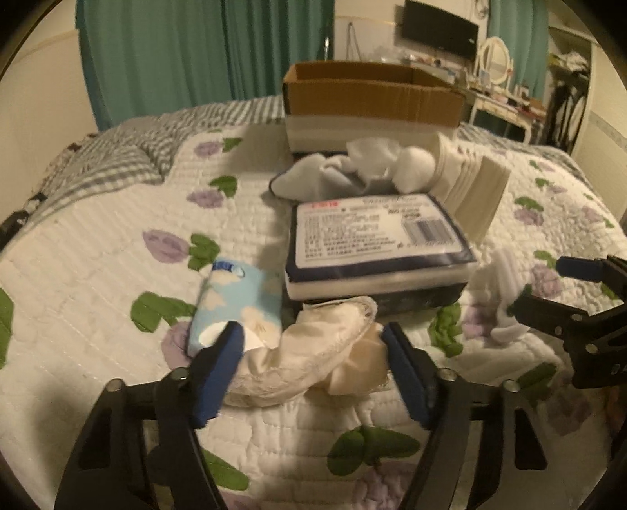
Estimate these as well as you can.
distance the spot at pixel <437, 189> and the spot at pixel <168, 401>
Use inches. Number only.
8.4
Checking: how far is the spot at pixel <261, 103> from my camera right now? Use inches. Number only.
17.6
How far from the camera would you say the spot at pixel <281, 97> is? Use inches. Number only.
18.1
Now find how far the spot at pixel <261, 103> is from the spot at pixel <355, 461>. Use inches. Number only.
23.4
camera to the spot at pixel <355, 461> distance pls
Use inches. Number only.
3.7
